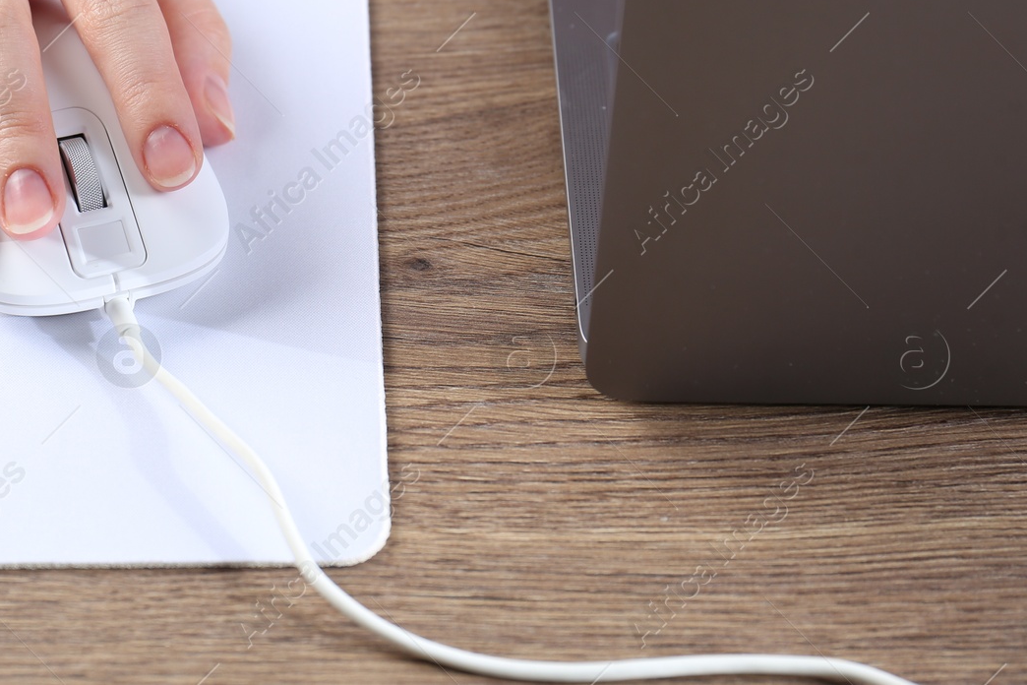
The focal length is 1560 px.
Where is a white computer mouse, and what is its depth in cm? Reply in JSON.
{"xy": [94, 209], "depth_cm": 40.2}
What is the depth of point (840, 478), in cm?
37.2
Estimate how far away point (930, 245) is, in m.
0.357
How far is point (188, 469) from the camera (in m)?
0.372
